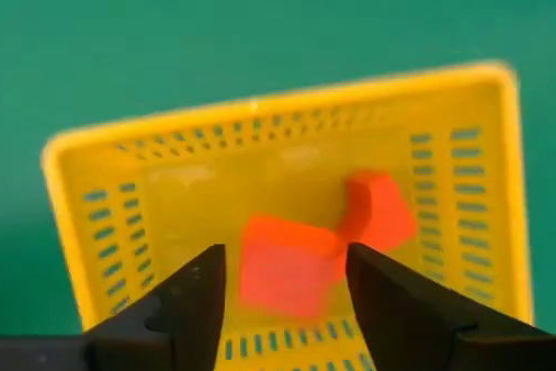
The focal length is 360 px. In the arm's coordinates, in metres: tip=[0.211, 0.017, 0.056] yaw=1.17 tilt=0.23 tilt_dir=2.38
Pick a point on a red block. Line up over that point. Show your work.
Red block: pixel (287, 263)
Where the gripper would land: (273, 241)
Error right in the picture: about 0.006 m
Error up in the picture: about -0.008 m
Picture right, in the arm's axes = (cos(yaw), sin(yaw)) = (cos(1.17), sin(1.17)) = (0.390, 0.921)
Picture up, in the arm's axes = (-sin(yaw), cos(yaw)) = (-0.921, 0.390)
Move = error right * picture right + error up * picture up = 0.006 * (0.390, 0.921) + (-0.008) * (-0.921, 0.390) = (0.010, 0.002) m
New position = tip + move = (0.211, 0.017) + (0.010, 0.002) = (0.221, 0.019) m
Distance to move = sqrt(0.010^2 + 0.002^2) = 0.010 m
Lined up before the move (within 0.02 m)? 0.010 < 0.02, so yes
